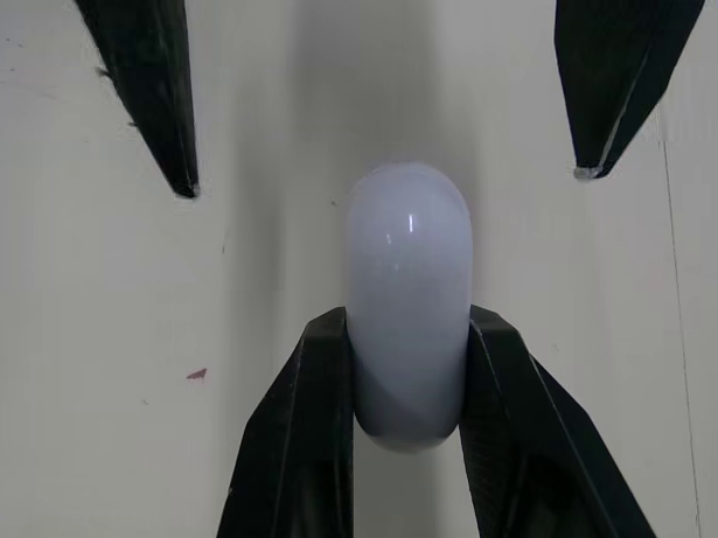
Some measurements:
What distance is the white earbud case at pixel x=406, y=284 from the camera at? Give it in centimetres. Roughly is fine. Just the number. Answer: 7
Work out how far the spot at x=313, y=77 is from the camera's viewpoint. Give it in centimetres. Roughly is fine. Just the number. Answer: 20
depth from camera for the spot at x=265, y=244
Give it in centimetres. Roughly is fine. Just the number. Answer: 18
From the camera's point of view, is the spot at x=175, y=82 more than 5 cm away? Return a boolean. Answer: True
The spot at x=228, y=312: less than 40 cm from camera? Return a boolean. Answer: True
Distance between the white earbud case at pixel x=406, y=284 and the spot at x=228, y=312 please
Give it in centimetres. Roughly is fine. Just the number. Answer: 12
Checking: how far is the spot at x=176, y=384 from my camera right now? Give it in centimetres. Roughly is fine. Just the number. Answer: 16
